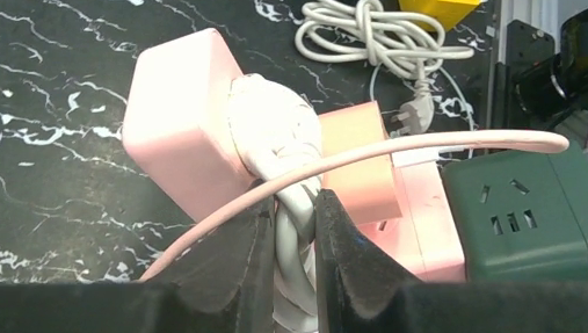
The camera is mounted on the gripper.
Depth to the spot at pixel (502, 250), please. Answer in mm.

Roughly 187 millimetres from the viewpoint.

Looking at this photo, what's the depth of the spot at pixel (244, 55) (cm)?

It's 47.4 centimetres away.

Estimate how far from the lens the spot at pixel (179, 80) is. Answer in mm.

142 millimetres or so.

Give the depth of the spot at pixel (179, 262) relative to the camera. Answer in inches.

Around 3.5 inches.

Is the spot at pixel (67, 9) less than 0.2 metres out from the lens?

No.

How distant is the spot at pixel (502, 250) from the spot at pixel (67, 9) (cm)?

39.8 centimetres or so.

